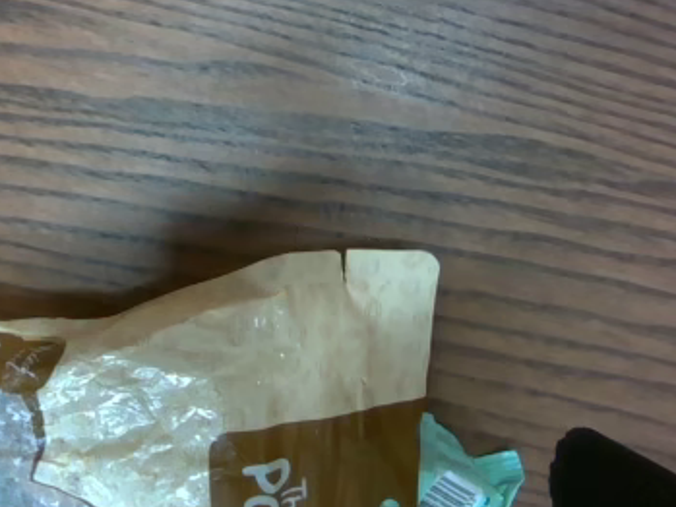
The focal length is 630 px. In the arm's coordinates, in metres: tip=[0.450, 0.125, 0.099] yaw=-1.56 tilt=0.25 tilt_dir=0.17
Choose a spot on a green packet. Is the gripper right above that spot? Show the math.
Green packet: pixel (465, 484)
Where the gripper would land: (263, 320)
Gap right in the image: about 0.060 m
Gap up in the image: about -0.058 m
Image right, in the arm's axes = (cos(yaw), sin(yaw)) = (cos(-1.56), sin(-1.56)) = (0.011, -1.000)
Image up, in the arm's axes = (-sin(yaw), cos(yaw)) = (1.000, 0.011)
Move = gap right * image right + gap up * image up = 0.060 * (0.011, -1.000) + (-0.058) * (1.000, 0.011) = (-0.057, -0.061) m
New position = tip + move = (0.450, 0.125) + (-0.057, -0.061) = (0.393, 0.064) m
Distance to move = sqrt((-0.057)^2 + (-0.061)^2) = 0.083 m
Lined up (within 0.02 m)? 0.083 >= 0.02, so no
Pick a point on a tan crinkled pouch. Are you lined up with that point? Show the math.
Tan crinkled pouch: pixel (208, 415)
Where the gripper would land: (263, 320)
Gap right in the image: about -0.013 m
Gap up in the image: about -0.023 m
Image right, in the arm's axes = (cos(yaw), sin(yaw)) = (cos(-1.56), sin(-1.56)) = (0.011, -1.000)
Image up, in the arm's axes = (-sin(yaw), cos(yaw)) = (1.000, 0.011)
Move = gap right * image right + gap up * image up = -0.013 * (0.011, -1.000) + (-0.023) * (1.000, 0.011) = (-0.023, 0.013) m
New position = tip + move = (0.450, 0.125) + (-0.023, 0.013) = (0.427, 0.138) m
Distance to move = sqrt((-0.023)^2 + 0.013^2) = 0.026 m
Lined up (within 0.02 m)? 0.026 >= 0.02, so no
